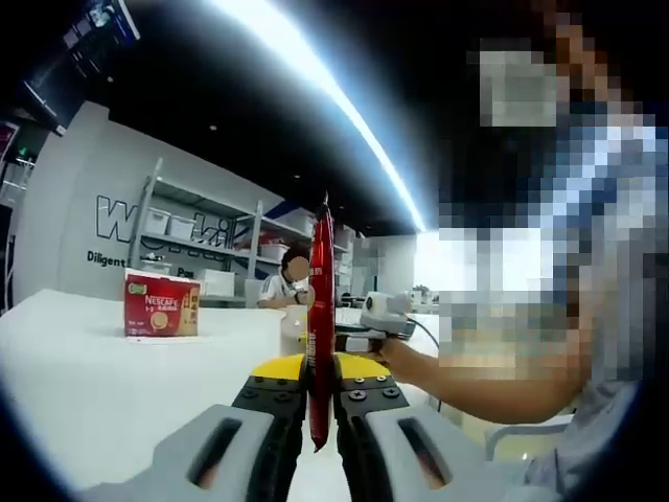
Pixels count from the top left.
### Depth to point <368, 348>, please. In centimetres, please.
Maybe 30.9cm.

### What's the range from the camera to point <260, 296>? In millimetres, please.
Estimated at 1665mm.

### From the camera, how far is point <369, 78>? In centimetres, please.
Maybe 160.7cm.

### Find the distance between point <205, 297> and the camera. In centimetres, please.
I'd say 213.2cm.

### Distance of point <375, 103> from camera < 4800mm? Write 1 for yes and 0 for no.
1

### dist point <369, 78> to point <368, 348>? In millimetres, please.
I'd say 2264mm.

